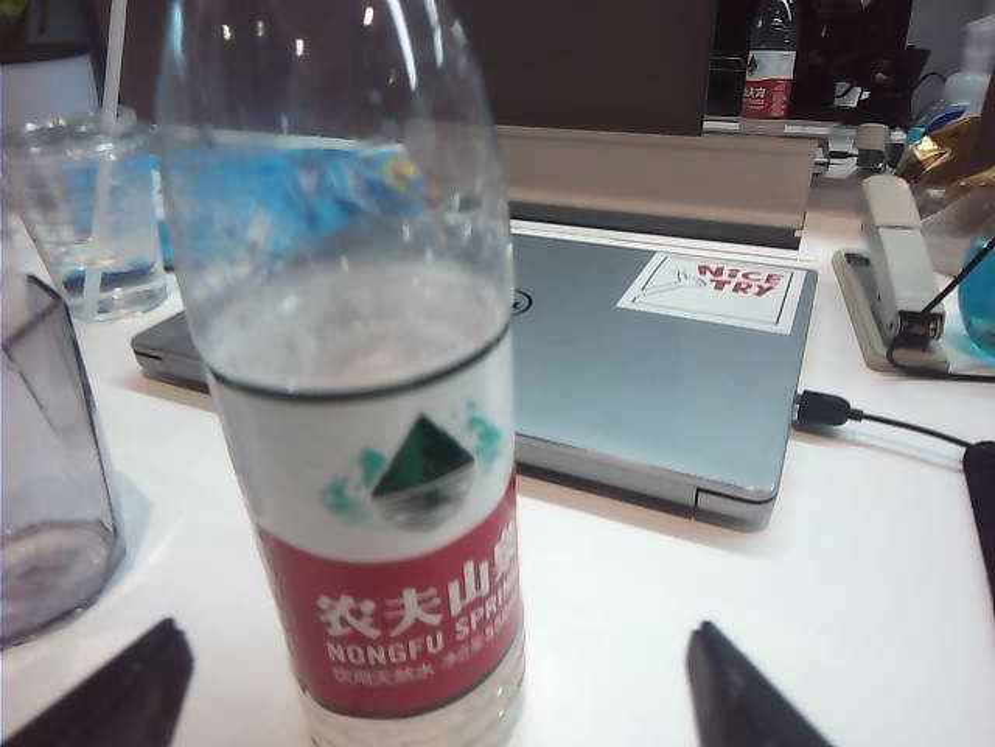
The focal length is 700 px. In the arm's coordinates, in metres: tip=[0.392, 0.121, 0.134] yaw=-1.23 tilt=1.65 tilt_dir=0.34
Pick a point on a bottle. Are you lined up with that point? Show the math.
Bottle: at (336, 210)
Spot straight below the gripper: below the image
Error right in the image ≈ -0.019 m
Error up in the image ≈ 0.045 m
Image right, in the arm's axes = (cos(yaw), sin(yaw)) = (cos(-1.23), sin(-1.23)) = (0.334, -0.942)
Image up, in the arm's axes = (-sin(yaw), cos(yaw)) = (0.942, 0.334)
Move = error right × image right + error up × image up = -0.019 × (0.334, -0.942) + 0.045 × (0.942, 0.334) = (0.036, 0.033) m
New position = tip + move = (0.392, 0.121) + (0.036, 0.033) = (0.428, 0.154) m
Distance to move = √(0.036² + 0.033²) = 0.049 m
Lined up (within 0.02 m)? 0.049 ≥ 0.02, so no
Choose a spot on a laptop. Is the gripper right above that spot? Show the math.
Laptop: at (658, 358)
Spot straight below the gripper: below the image
Error right in the image ≈ 0.076 m
Error up in the image ≈ 0.235 m
Image right, in the arm's axes = (cos(yaw), sin(yaw)) = (cos(-1.23), sin(-1.23)) = (0.334, -0.942)
Image up, in the arm's axes = (-sin(yaw), cos(yaw)) = (0.942, 0.334)
Move = error right × image right + error up × image up = 0.076 × (0.334, -0.942) + 0.235 × (0.942, 0.334) = (0.247, 0.007) m
New position = tip + move = (0.392, 0.121) + (0.247, 0.007) = (0.639, 0.128) m
Distance to move = √(0.247² + 0.007²) = 0.247 m
Lined up (within 0.02 m)? 0.247 ≥ 0.02, so no
